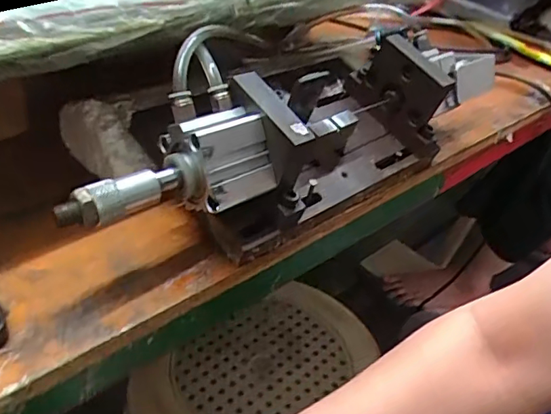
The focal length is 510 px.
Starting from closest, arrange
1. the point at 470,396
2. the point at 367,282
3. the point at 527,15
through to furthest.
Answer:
the point at 470,396
the point at 527,15
the point at 367,282

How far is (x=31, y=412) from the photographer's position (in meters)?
0.302

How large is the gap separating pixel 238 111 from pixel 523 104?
45.1 centimetres

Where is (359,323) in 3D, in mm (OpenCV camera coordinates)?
(122, 169, 748)

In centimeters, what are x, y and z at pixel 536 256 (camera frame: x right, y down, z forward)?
(54.1, 10.2, 106.7)

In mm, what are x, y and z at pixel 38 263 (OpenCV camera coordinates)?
(-160, 38, 347)

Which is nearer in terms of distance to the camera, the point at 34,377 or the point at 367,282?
the point at 34,377

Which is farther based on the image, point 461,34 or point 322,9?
point 461,34

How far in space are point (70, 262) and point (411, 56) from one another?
1.088ft

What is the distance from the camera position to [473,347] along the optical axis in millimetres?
312

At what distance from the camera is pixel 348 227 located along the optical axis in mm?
452

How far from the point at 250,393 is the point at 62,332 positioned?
1.231ft

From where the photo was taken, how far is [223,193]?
326mm

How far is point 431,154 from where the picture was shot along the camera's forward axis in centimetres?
48.9

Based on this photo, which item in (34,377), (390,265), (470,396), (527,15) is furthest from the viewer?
(390,265)

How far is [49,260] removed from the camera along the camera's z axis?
1.145ft

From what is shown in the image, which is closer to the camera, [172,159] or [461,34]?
[172,159]

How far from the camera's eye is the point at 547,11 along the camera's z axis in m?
0.924

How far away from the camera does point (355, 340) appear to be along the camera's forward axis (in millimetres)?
722

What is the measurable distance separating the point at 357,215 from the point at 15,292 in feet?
0.888

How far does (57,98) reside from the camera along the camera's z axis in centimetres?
42.5

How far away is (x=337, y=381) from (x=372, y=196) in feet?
1.035
